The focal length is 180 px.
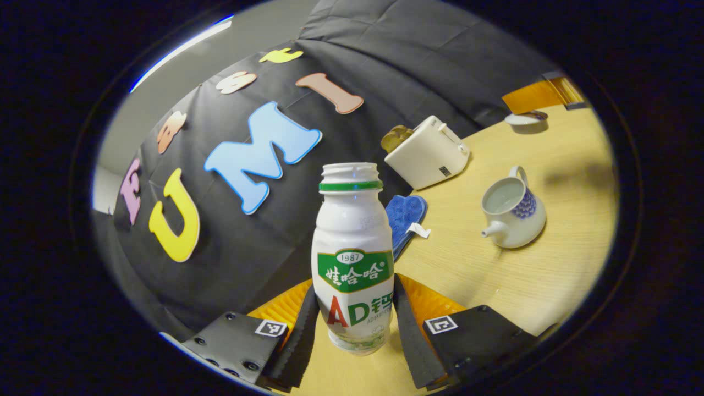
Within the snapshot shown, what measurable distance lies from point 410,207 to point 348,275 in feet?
1.358

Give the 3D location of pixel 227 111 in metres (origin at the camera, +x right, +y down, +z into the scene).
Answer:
(-0.554, -0.448, 0.530)

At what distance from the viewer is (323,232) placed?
0.329ft

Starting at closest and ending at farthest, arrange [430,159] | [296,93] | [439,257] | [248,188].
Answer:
[439,257], [430,159], [248,188], [296,93]

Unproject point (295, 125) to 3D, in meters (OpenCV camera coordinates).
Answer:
(-0.219, -0.324, 0.578)

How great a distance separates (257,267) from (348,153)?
562 mm

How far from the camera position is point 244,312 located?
1.509 ft

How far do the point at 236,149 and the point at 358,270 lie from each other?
671 mm

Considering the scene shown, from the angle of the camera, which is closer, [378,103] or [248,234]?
[248,234]

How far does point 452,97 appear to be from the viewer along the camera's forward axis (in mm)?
574

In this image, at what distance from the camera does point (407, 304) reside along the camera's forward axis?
0.088 meters

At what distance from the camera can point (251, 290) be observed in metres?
0.483

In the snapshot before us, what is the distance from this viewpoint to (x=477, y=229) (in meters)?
0.235

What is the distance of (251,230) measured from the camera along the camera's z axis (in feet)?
1.685

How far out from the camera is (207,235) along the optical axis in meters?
0.472

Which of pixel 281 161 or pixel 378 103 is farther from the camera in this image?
pixel 378 103

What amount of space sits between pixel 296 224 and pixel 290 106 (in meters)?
0.527
